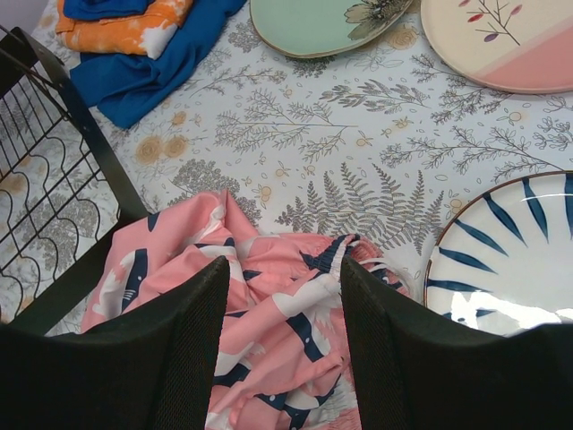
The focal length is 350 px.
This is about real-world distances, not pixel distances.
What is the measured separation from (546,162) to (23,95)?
0.678m

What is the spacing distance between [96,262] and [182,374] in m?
0.305

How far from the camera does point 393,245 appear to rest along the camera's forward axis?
0.311 meters

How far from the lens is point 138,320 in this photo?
8.1cm

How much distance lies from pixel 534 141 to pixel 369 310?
0.947 feet

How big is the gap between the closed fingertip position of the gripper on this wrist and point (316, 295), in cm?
10.6

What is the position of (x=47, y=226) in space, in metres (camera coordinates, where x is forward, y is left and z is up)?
(0.439, 0.303, -0.009)

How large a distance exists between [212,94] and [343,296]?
364 mm

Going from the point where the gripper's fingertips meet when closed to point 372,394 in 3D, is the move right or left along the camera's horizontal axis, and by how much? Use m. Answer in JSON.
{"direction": "right", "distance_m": 0.024}

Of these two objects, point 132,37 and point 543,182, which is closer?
point 543,182

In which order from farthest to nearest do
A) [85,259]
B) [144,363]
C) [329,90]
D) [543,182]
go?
[329,90] → [85,259] → [543,182] → [144,363]

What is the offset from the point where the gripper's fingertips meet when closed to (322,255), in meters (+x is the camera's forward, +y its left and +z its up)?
(0.145, -0.031, -0.012)

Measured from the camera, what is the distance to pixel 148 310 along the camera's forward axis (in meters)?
0.089

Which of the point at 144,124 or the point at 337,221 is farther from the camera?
the point at 144,124

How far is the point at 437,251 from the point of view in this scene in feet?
0.922

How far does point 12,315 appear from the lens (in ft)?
1.449

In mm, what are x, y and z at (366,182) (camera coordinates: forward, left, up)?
(335, -76, 35)

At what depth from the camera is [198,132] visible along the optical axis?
422mm

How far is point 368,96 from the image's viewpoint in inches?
14.11

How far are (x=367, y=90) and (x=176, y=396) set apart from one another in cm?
34.7

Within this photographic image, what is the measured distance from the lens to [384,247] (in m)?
0.313

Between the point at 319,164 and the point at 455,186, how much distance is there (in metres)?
0.128

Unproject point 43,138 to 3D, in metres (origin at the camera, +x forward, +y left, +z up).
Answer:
(0.485, 0.340, 0.112)

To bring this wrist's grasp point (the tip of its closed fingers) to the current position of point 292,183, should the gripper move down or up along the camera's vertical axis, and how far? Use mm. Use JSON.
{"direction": "up", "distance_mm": 56}

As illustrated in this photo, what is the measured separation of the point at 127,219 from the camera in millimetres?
335

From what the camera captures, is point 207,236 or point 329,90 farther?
point 329,90

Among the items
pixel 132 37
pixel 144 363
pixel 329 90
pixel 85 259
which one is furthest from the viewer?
pixel 132 37
